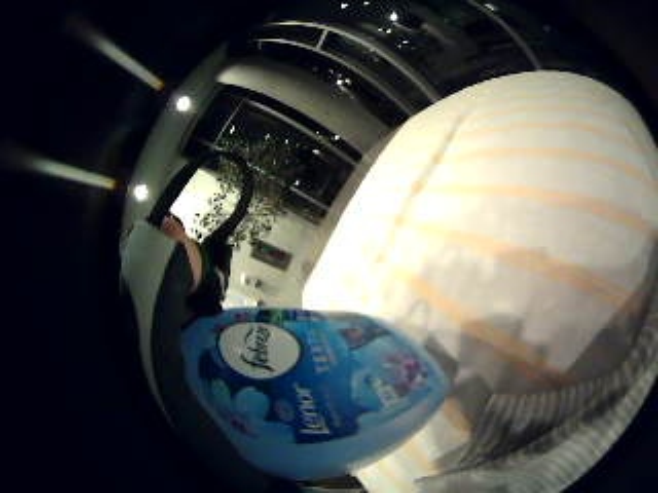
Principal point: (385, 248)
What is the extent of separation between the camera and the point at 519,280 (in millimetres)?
92

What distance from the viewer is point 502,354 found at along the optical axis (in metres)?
0.076

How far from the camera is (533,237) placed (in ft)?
0.307

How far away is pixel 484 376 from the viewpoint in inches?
2.99

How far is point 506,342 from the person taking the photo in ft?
0.257

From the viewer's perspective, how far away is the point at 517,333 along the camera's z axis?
7.6 cm
